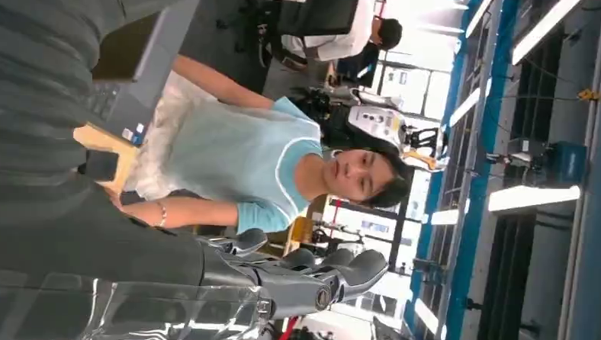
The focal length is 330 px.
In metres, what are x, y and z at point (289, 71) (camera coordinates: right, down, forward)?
(-0.090, -0.828, 2.768)

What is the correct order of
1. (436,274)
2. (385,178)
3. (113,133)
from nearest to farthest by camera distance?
(113,133) < (385,178) < (436,274)

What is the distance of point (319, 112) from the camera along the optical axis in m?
2.291

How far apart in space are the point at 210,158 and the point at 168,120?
16.4 centimetres

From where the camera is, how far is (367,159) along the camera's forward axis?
2.914 ft

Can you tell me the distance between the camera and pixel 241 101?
0.980m

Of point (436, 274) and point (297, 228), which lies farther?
point (436, 274)

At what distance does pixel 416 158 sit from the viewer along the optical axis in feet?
6.977

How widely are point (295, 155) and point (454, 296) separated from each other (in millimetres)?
3778

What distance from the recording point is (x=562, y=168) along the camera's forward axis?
1889 millimetres

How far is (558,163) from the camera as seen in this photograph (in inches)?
75.39

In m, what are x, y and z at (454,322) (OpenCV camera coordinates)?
(1.836, 1.817, 3.847)

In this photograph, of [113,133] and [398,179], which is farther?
[398,179]

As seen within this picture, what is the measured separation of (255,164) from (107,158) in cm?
41.9

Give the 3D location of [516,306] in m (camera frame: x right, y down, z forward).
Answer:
(1.969, 1.246, 2.931)

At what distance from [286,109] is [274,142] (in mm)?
119

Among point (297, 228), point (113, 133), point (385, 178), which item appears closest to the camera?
point (113, 133)

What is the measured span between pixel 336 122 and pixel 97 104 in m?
1.742

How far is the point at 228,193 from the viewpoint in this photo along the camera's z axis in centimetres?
97.2

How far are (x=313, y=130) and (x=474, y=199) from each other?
3.666 metres

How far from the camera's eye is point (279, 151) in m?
0.938

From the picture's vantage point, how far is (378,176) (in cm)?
87.9
